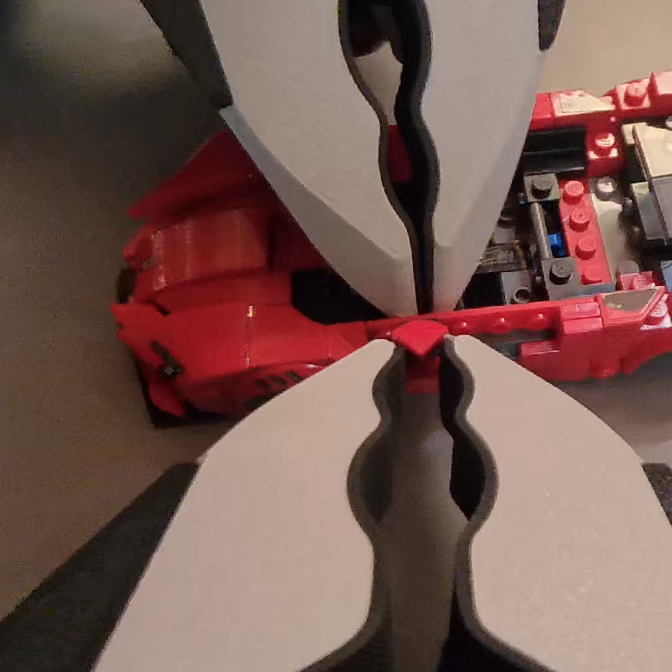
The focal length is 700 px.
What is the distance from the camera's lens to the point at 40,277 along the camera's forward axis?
0.651 ft

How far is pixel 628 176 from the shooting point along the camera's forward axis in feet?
0.518

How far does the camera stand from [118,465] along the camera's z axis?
169mm

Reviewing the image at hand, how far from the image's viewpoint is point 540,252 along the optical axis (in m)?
0.153

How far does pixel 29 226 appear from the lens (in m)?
0.207

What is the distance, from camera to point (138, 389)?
0.178 meters

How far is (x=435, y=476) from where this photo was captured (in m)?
0.155

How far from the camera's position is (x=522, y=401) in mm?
104
